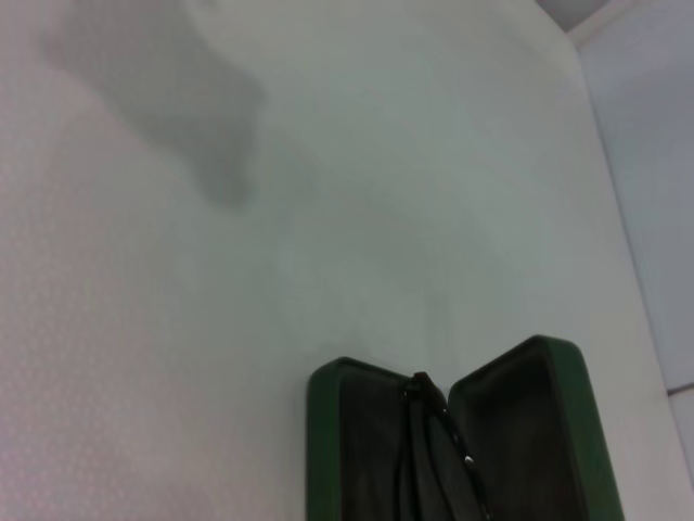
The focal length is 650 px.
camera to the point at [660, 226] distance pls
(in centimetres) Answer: 49.9
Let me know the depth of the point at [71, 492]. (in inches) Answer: 6.5
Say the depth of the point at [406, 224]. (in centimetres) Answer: 31.6
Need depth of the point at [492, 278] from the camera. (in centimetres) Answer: 35.5
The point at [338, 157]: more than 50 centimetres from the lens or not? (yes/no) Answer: No.
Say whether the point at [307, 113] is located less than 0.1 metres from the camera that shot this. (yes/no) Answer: No.
